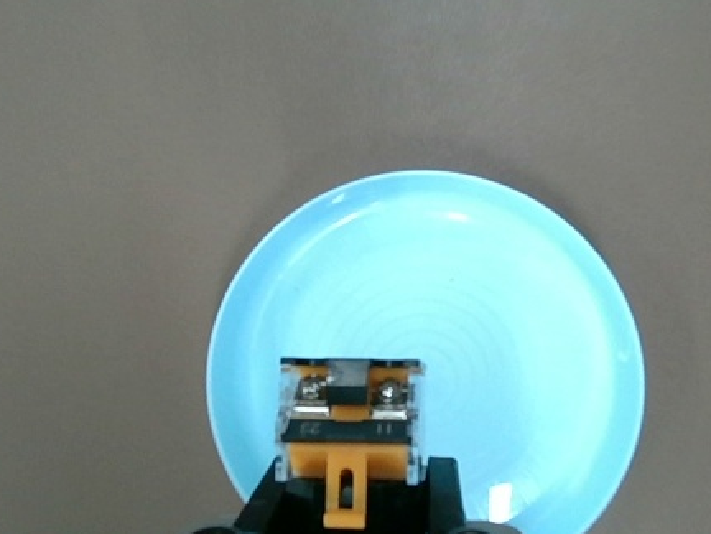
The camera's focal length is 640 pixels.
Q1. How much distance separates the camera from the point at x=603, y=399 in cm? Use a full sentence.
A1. Along the camera's viewing axis, the point at x=603, y=399 is 26.7 centimetres out.

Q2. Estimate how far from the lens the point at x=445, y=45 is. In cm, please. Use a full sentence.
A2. The point at x=445, y=45 sits 27.2 centimetres from the camera.

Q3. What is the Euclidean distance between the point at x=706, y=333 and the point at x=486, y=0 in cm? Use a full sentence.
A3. The segment joining the point at x=706, y=333 and the point at x=486, y=0 has a length of 17.4 centimetres.

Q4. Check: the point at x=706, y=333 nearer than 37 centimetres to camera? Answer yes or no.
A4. yes

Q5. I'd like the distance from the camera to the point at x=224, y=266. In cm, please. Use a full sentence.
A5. The point at x=224, y=266 is at a depth of 29.2 centimetres.

